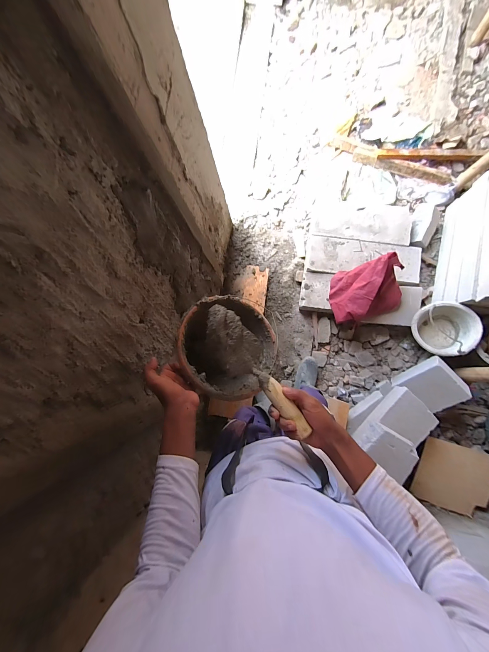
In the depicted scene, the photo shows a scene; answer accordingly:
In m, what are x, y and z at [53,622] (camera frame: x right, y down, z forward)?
(-0.355, 0.550, 0.469)

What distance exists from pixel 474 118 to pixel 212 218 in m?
1.668

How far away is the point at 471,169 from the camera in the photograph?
1.277m

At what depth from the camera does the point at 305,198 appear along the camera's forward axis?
155.7 centimetres

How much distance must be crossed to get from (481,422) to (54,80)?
1.922m

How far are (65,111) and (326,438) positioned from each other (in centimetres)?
66.6

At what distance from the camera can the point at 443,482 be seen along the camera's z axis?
4.256 ft

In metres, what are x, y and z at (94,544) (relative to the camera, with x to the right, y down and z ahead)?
(-0.348, 0.505, 0.586)

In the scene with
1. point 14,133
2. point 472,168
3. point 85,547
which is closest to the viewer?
point 14,133

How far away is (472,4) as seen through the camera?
149.4cm

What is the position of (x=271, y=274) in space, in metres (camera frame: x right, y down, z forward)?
(0.164, -0.311, 1.521)

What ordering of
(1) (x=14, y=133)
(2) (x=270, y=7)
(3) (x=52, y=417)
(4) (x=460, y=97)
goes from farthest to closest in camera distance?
(2) (x=270, y=7) > (4) (x=460, y=97) > (3) (x=52, y=417) > (1) (x=14, y=133)

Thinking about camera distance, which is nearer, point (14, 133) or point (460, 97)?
point (14, 133)

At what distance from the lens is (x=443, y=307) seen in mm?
1326

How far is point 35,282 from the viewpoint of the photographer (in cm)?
36.1

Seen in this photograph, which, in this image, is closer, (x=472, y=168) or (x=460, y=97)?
(x=472, y=168)

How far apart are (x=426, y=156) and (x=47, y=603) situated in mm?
2207

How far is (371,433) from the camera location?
1111 millimetres

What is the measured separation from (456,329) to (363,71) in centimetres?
165.7

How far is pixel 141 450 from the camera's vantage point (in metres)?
0.740

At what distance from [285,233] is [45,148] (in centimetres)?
135.8

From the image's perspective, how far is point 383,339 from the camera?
1431 millimetres

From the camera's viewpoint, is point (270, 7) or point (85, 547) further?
point (270, 7)
